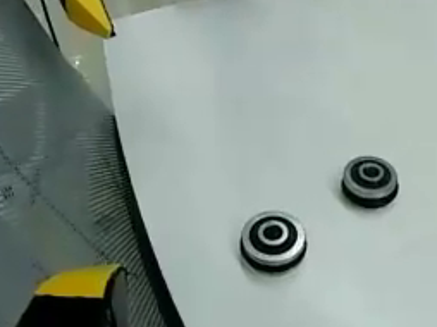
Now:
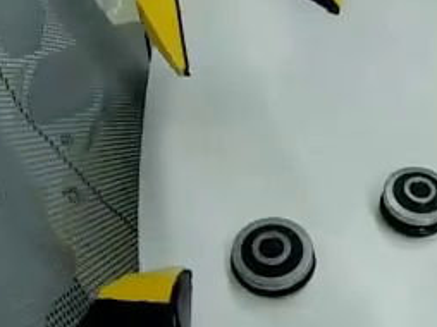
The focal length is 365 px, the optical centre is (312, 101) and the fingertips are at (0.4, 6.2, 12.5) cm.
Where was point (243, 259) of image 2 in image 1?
[252, 244]
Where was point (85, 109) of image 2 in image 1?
[63, 145]
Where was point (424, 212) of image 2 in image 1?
[377, 188]
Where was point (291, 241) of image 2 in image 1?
[287, 226]
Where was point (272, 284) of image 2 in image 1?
[278, 261]
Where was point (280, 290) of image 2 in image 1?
[284, 265]
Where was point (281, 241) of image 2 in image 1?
[279, 227]
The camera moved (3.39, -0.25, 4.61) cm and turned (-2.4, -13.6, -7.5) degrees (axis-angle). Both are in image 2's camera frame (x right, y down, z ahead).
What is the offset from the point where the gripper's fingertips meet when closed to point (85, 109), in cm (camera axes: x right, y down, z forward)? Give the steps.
Match in image 1: (63, 145)
Lens distortion: too large to triangulate
Depth by eye ≈ 24.3 cm
Right of the camera ≈ -17.6 cm
Down from the camera ≈ 0.6 cm
From the fingertips = (right, down, depth) − fingertips = (-17.6, 0.6, 24.3) − (0.4, 6.2, 12.5) = (-18.0, -5.6, 11.8) cm
Between the fingers? no
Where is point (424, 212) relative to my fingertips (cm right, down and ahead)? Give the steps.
Match in image 1: (377, 188)
Lens distortion: too large to triangulate
Depth by eye ≈ 18.9 cm
Right of the camera ≈ 6.2 cm
Down from the camera ≈ 6.2 cm
From the fingertips = (right, down, depth) − fingertips = (6.2, 6.2, 18.9) − (0.4, 6.2, 12.5) = (5.8, 0.0, 6.4) cm
Between the fingers? no
